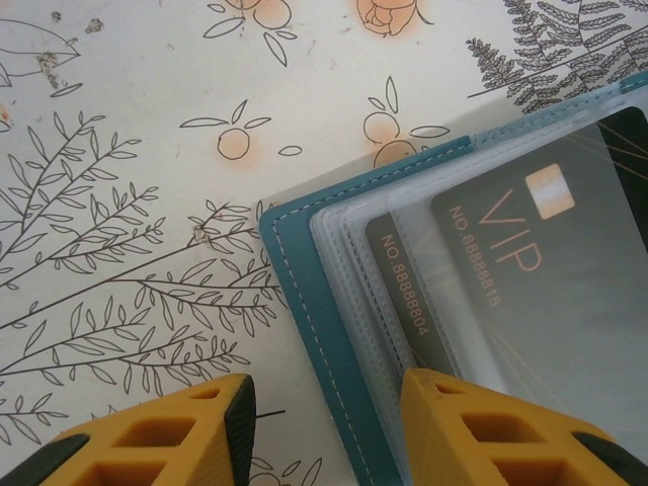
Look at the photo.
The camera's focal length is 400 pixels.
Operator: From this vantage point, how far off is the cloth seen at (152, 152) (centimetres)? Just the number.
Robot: 10.0
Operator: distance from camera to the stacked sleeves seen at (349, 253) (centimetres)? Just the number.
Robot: 9.5
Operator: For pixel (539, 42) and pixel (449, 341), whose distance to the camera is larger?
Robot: pixel (539, 42)
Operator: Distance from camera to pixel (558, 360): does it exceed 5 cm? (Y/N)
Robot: Y
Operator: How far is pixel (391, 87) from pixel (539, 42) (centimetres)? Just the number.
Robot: 4.7
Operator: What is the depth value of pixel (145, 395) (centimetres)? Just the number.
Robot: 9.7
